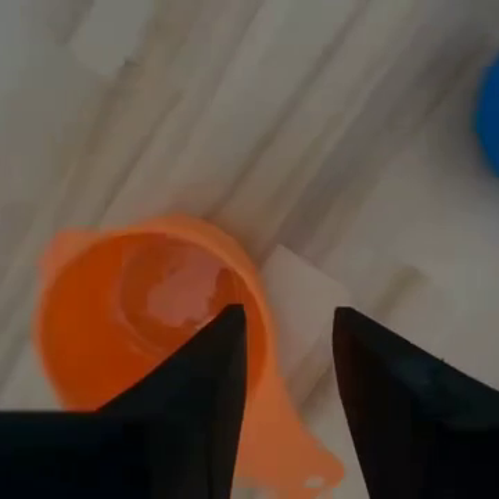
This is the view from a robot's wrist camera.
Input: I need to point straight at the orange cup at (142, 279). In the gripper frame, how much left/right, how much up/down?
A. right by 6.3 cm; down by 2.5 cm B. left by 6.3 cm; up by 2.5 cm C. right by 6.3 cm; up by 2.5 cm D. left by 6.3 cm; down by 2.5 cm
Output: D
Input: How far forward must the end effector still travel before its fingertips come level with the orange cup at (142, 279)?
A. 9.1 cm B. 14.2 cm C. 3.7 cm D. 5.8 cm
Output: A
